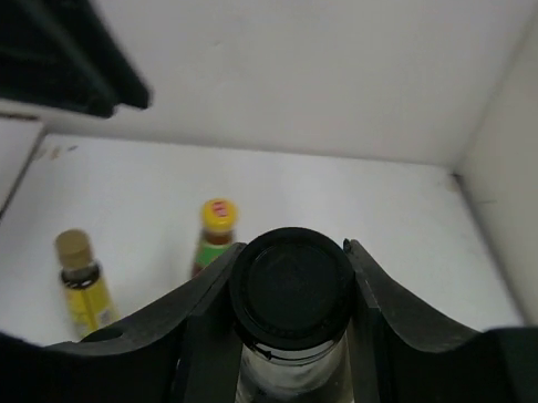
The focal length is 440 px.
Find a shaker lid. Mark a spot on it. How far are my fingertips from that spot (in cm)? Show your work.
Where the fingertips would meet: at (297, 251), depth: about 14.9 cm
Shaker lid: at (292, 285), depth: about 11.4 cm
Ahead = object depth - fingertip depth = 11.4 - 14.9 = -3.5 cm
Right of the fingertips: about 0.0 cm
Down from the fingertips: about 0.4 cm
Straight-line distance = sqrt(ahead^2 + right^2 + down^2) = sqrt((-3.5)^2 + 0.0^2 + 0.4^2) = 3.5 cm
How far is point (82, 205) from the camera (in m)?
0.59
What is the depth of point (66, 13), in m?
0.25
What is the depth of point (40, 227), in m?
0.56
